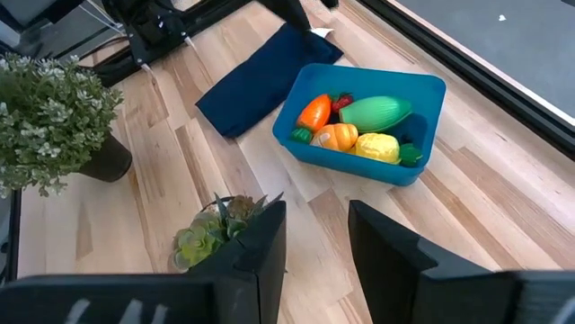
if the hand moves 64 centimetres straight ahead, does it still fall short of the carrot seen at (314, 116)
no
